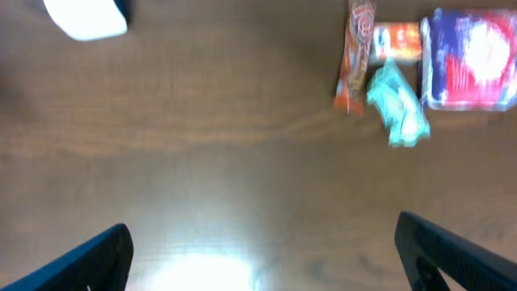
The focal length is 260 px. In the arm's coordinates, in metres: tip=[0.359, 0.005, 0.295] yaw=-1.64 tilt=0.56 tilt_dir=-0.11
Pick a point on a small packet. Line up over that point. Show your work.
Small packet: at (392, 96)
Spot straight below the gripper: (251, 194)
Gap right in the image ≈ 0.198 m
Gap up in the image ≈ 0.139 m
Image right, in the arm's axes = (cos(yaw), sin(yaw)) = (cos(-1.64), sin(-1.64)) = (-0.069, -0.998)
Image up, in the arm's axes = (-sin(yaw), cos(yaw)) = (0.998, -0.069)
Move = gap right · image right + gap up · image up = 0.198 · (-0.069, -0.998) + 0.139 · (0.998, -0.069) = (0.125, -0.207) m
Target = tip + move = (0.359, 0.005) + (0.125, -0.207) = (0.484, -0.202) m
Length of the move = √(0.125² + (-0.207)²) = 0.242 m
Lined up before moving (within 0.02 m)? 0.242 ≥ 0.02, so no
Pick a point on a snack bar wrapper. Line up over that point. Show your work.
Snack bar wrapper: at (349, 98)
Spot straight below the gripper: (251, 194)
Gap right in the image ≈ 0.143 m
Gap up in the image ≈ 0.141 m
Image right, in the arm's axes = (cos(yaw), sin(yaw)) = (cos(-1.64), sin(-1.64)) = (-0.069, -0.998)
Image up, in the arm's axes = (-sin(yaw), cos(yaw)) = (0.998, -0.069)
Move = gap right · image right + gap up · image up = 0.143 · (-0.069, -0.998) + 0.141 · (0.998, -0.069) = (0.131, -0.152) m
Target = tip + move = (0.359, 0.005) + (0.131, -0.152) = (0.490, -0.147) m
Length of the move = √(0.131² + (-0.152)²) = 0.201 m
Lined up before moving (within 0.02 m)? 0.201 ≥ 0.02, so no
